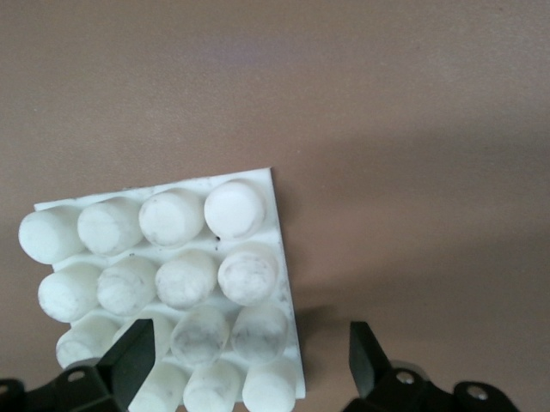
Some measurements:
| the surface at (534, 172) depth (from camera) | 15.0cm |
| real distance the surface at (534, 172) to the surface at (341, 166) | 8.7cm |
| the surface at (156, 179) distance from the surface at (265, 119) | 6.4cm |
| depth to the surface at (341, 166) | 15.9cm |
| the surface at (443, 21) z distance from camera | 14.2cm |
